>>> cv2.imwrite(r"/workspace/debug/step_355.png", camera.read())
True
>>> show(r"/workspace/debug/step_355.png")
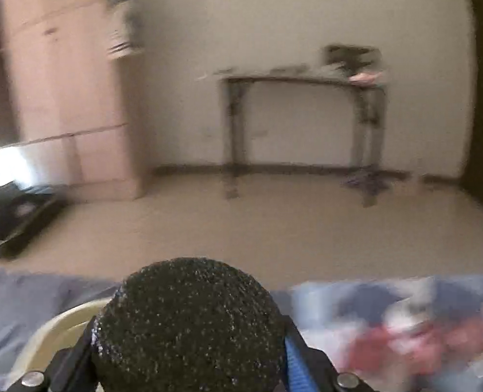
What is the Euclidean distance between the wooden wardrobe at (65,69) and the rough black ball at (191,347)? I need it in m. 1.61 m.
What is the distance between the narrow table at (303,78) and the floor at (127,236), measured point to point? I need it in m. 1.08 m.
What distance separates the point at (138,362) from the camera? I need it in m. 0.07 m.
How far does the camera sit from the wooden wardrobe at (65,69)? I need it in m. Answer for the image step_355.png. 1.24 m.
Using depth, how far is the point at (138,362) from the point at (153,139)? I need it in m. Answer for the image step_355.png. 1.84 m.
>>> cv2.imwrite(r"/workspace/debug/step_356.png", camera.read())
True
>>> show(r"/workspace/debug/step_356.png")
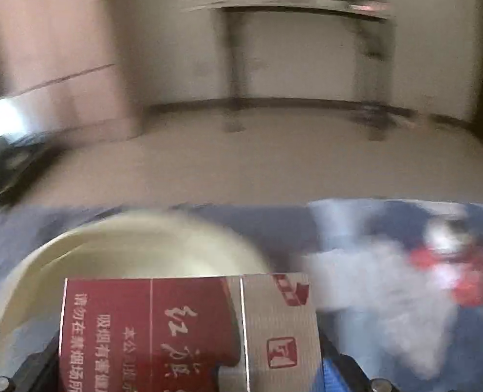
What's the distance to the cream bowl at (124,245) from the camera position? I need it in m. 0.26 m.
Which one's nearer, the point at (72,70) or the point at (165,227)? The point at (165,227).
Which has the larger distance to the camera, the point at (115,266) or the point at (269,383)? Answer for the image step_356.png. The point at (115,266).
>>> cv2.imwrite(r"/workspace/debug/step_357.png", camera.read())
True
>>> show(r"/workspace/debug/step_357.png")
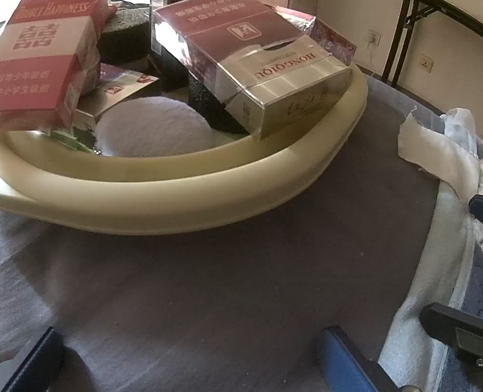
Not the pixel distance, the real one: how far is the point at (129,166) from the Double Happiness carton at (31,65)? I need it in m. 0.07 m.
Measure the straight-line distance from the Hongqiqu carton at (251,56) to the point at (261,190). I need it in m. 0.06 m.
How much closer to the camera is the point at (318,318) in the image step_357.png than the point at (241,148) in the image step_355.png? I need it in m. 1.71 m.
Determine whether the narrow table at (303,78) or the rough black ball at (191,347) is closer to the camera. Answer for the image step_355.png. The rough black ball.
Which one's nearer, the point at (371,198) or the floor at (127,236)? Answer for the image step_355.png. The floor at (127,236).
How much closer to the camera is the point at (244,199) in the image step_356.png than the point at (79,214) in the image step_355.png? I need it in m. 0.35 m.
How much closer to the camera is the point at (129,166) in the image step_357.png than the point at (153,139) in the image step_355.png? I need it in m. 1.67 m.
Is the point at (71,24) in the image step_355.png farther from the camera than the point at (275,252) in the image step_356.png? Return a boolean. True
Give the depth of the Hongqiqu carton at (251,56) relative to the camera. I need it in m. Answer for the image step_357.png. 0.13 m.
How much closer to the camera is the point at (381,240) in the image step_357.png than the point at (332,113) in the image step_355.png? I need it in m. 1.60 m.
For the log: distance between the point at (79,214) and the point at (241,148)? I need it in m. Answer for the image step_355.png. 1.02 m.
